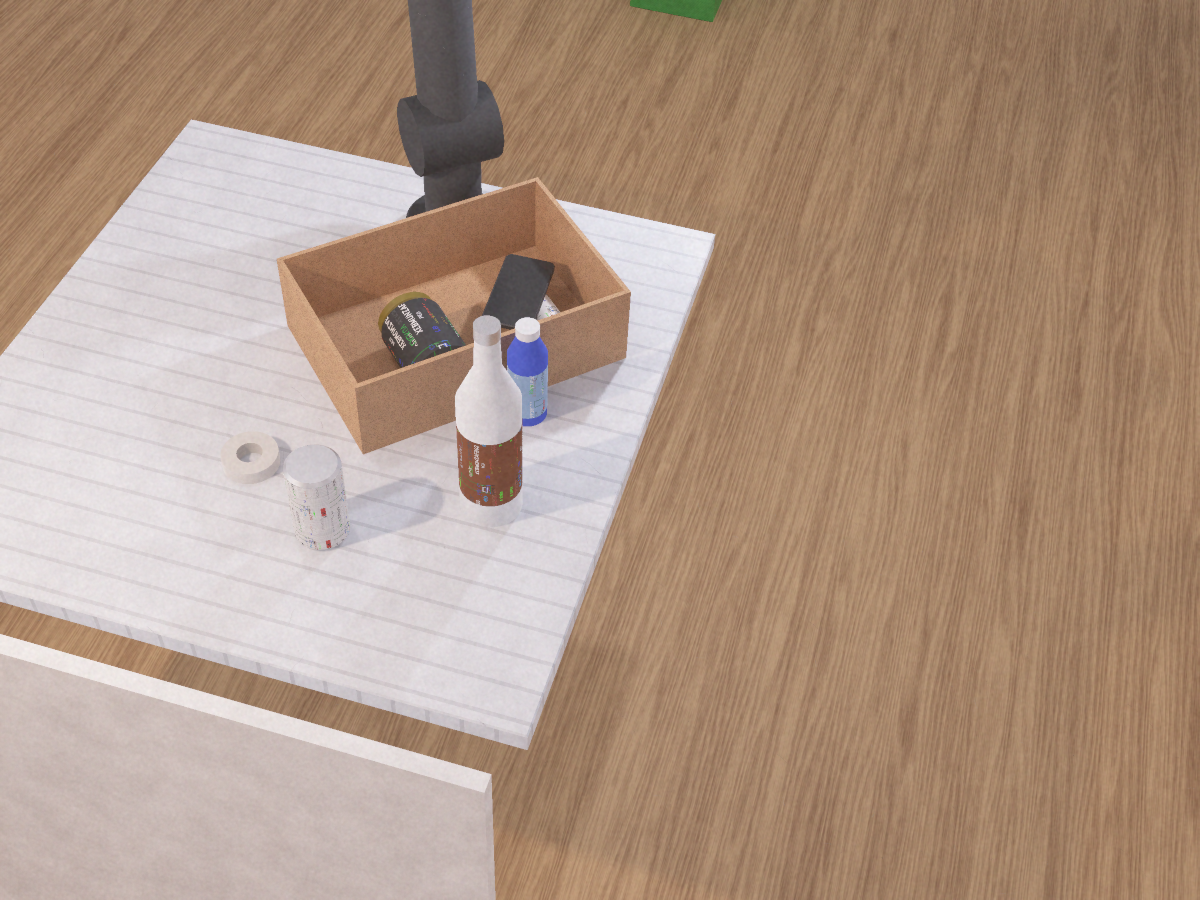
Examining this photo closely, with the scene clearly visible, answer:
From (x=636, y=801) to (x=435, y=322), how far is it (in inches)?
37.50

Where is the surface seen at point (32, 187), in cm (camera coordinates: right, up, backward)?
(-130.3, 60.3, -339.1)

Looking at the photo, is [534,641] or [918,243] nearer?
[534,641]

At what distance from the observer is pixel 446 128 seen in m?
1.941

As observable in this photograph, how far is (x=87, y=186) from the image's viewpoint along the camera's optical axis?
3.401 metres

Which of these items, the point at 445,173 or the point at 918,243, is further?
the point at 918,243

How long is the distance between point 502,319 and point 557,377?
0.104m

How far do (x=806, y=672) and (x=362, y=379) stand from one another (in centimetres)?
106.6

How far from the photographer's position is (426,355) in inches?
72.95

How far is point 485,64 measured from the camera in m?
3.782

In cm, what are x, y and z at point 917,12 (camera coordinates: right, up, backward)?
(86.4, 119.1, -402.2)

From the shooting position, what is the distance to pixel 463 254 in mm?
2062

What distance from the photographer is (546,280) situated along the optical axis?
198.5 cm

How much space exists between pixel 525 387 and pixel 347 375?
221 mm

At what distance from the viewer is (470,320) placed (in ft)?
6.611

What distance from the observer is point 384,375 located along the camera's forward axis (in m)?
1.778

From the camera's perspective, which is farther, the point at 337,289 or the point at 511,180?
the point at 511,180
